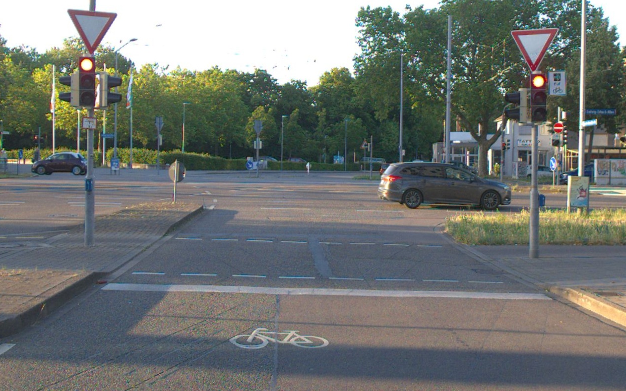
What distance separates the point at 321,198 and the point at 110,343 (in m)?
22.8

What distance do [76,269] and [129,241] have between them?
3773 millimetres

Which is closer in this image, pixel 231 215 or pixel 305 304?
pixel 305 304

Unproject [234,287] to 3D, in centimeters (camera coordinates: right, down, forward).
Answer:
(-99, 111, 1013)

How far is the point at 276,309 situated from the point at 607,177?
4361 cm

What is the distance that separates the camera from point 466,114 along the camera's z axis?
206 ft

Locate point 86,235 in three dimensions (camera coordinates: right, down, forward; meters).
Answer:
(-4.49, 0.75, 15.97)

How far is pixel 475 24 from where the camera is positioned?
6700 centimetres

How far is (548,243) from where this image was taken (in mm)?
16427

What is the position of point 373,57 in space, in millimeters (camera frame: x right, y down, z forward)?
(5291, -11422, 69122)

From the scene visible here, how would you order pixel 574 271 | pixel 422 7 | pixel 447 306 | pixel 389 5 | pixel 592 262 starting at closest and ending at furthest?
pixel 447 306
pixel 574 271
pixel 592 262
pixel 389 5
pixel 422 7

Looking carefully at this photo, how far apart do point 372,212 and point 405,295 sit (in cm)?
1471

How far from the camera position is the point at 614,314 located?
8772 mm

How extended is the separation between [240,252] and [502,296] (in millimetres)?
5316

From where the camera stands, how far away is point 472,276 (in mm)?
11949

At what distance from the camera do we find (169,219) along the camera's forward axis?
18.5 meters

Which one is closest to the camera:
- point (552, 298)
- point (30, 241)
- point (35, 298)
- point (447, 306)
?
point (35, 298)

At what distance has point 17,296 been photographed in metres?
8.46

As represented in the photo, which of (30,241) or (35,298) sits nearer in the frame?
(35,298)

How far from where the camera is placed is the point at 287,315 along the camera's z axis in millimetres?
8506

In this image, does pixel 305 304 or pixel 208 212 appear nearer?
pixel 305 304

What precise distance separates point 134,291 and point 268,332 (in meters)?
2.75

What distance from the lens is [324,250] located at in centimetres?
1461
